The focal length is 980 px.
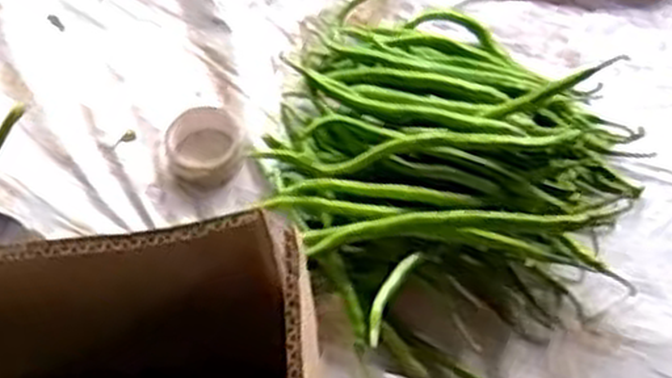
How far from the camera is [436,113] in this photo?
108.0 cm

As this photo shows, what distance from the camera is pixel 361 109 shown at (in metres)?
1.108

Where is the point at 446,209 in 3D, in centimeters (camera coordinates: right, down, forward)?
(11.6, 2.1, 102.6)

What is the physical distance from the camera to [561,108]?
1.103m

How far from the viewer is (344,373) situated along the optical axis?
104.5cm

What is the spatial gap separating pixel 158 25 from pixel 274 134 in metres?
0.266

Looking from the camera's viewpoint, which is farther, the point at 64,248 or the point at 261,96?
the point at 261,96

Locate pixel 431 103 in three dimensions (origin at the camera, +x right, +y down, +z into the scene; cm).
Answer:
(10.7, -9.6, 109.2)

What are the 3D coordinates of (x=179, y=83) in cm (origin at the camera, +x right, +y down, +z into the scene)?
(-19.7, -13.4, 123.8)

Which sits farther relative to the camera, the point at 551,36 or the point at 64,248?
the point at 551,36

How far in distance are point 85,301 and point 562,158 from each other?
64.0 cm

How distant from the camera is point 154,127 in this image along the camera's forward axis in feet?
3.963

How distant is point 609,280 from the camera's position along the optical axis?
1.053 m

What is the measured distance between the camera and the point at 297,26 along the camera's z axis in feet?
4.111

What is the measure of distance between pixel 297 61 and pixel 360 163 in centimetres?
20.0

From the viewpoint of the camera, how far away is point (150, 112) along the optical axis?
122.3 cm

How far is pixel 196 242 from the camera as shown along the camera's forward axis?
0.463 meters

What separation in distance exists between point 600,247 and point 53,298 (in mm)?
717

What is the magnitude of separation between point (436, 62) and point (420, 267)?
265 millimetres

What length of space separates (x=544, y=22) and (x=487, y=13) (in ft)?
0.241
